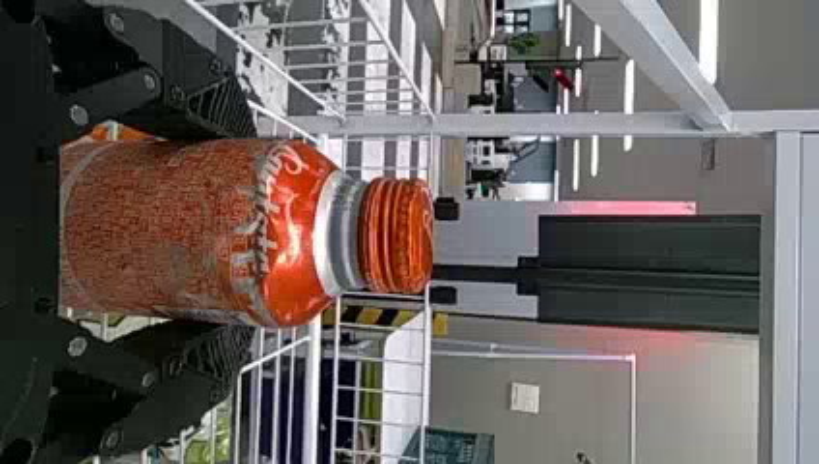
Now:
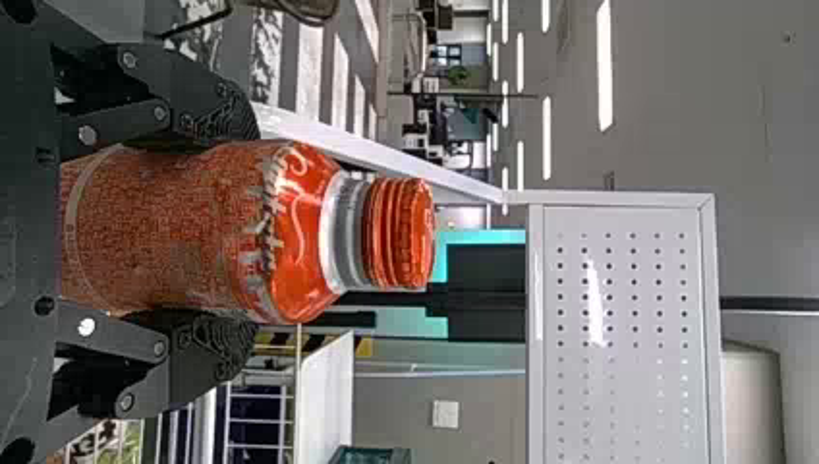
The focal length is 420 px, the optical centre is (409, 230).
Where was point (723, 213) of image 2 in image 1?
out of view
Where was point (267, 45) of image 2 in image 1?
[337, 10]
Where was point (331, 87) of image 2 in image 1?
[398, 57]
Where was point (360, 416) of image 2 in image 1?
[435, 395]
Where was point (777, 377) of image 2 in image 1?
out of view
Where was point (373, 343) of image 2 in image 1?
[448, 320]
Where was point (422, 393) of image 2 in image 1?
[500, 375]
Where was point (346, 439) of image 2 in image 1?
[425, 421]
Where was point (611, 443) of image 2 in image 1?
out of view
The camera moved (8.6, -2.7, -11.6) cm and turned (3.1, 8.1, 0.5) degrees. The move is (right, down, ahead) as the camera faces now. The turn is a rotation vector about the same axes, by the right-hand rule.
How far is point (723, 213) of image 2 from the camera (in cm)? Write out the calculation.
In image 1: out of view, so can't triangulate
Depth by eye ≈ 232.2 cm
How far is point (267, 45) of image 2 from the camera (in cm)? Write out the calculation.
In image 1: (337, 10)
Lens distortion: small
With the camera's turn undone = (337, 10) rotated by (-3.1, -8.1, -0.5) degrees = (275, 32)
Disparity in y = 32 - 45 = -13 px
Pixels from centre = 32 - 230 = -198 px
Depth = (focal length * move down - pixels from centre * move ahead) / disparity = (420 * (-2.7) - (-198) * (-11.6)) / (-13) = (-1134 - 2296.8) / (-13) = -3430.8 / (-13) = 263.9 cm
